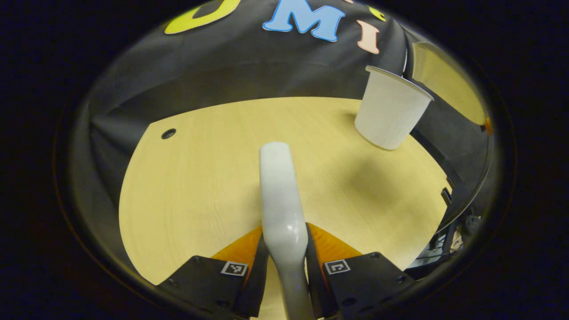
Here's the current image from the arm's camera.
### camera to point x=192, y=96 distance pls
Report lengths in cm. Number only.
38.5

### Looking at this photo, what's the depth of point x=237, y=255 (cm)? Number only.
7.9

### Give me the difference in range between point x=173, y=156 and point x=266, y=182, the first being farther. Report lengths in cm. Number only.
16.1

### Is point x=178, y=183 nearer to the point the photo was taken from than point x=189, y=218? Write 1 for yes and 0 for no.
0

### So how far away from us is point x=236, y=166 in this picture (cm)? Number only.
29.2

